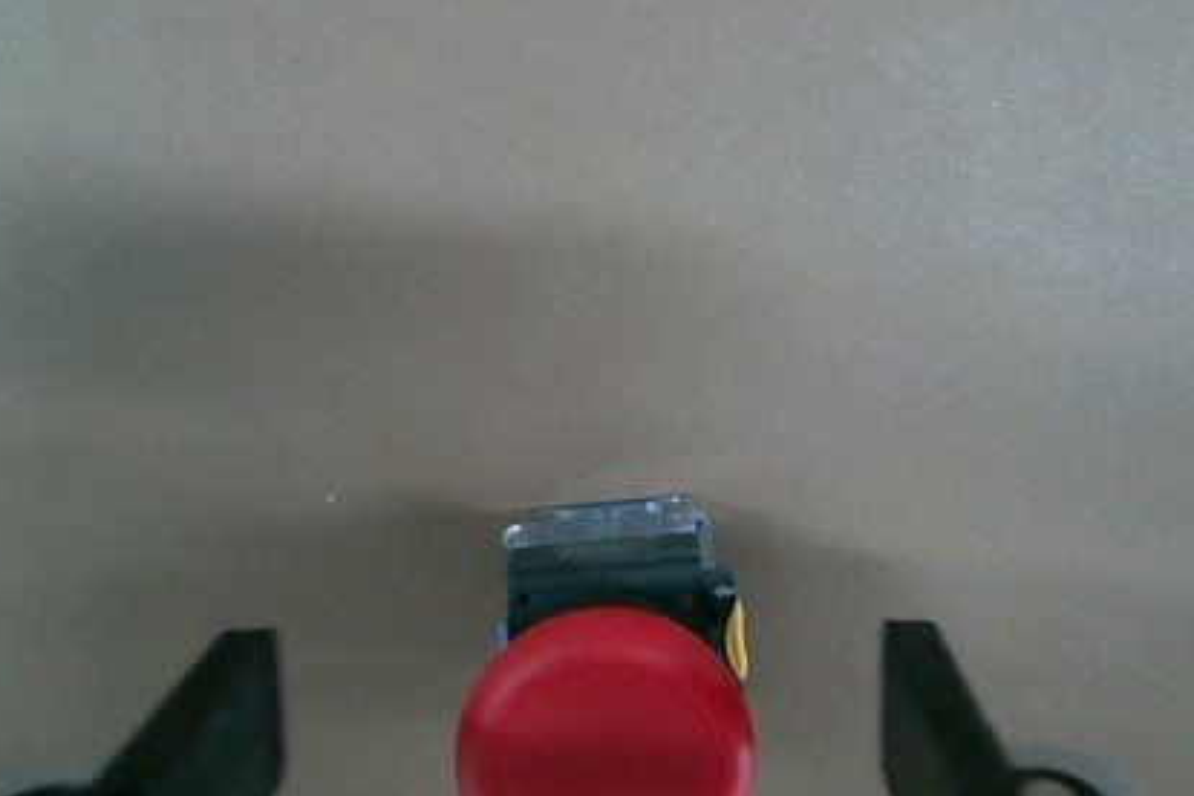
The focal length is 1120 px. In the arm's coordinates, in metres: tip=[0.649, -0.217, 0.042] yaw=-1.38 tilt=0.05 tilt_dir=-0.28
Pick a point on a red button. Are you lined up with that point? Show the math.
Red button: at (604, 757)
Where the gripper would land: (584, 660)
Gap right in the image: about 0.003 m
Gap up in the image: about -0.001 m
Image right, in the arm's axes = (cos(yaw), sin(yaw)) = (cos(-1.38), sin(-1.38)) = (0.190, -0.982)
Image up, in the arm's axes = (-sin(yaw), cos(yaw)) = (0.982, 0.190)
Move = gap right * image right + gap up * image up = 0.003 * (0.190, -0.982) + (-0.001) * (0.982, 0.190) = (0.000, -0.003) m
Goal = tip + move = (0.649, -0.217) + (0.000, -0.003) = (0.649, -0.220) m
Distance to move = sqrt(0.000^2 + (-0.003)^2) = 0.003 m
Lined up (within 0.02 m)? 0.003 < 0.02, so yes
